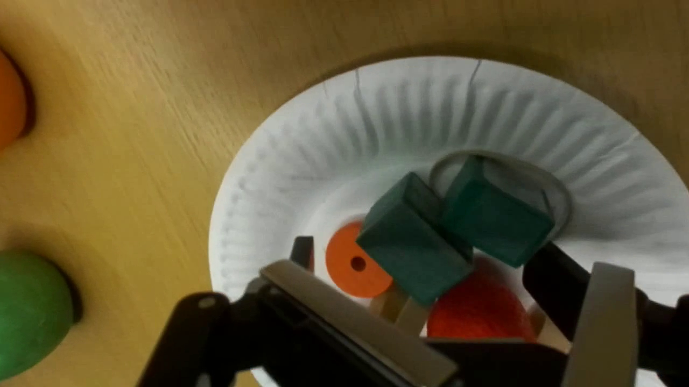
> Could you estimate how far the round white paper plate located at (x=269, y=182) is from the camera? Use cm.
Somewhere near 19.3 centimeters.
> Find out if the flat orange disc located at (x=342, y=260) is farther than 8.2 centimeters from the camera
Yes
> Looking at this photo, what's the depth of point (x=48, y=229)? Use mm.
270 millimeters from the camera.
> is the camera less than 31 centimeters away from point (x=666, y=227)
Yes
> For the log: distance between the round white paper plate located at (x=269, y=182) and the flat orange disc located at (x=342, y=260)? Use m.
Around 0.054 meters.
